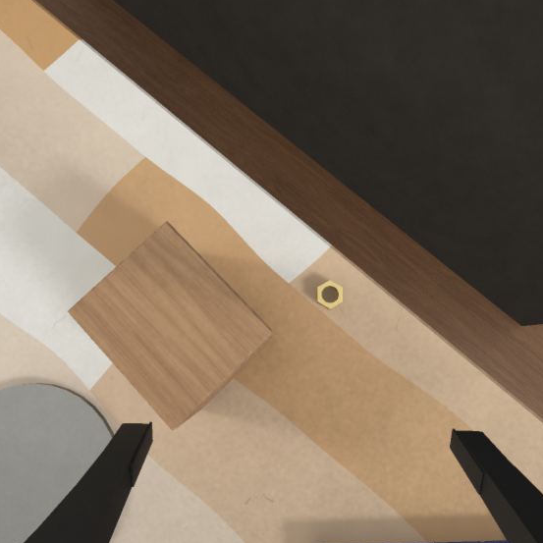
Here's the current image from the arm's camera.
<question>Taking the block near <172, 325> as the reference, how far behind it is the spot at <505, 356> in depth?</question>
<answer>about 86.2 cm</answer>
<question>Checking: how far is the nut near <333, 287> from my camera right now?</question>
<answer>about 22.5 cm</answer>
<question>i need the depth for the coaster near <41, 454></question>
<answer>about 21.5 cm</answer>
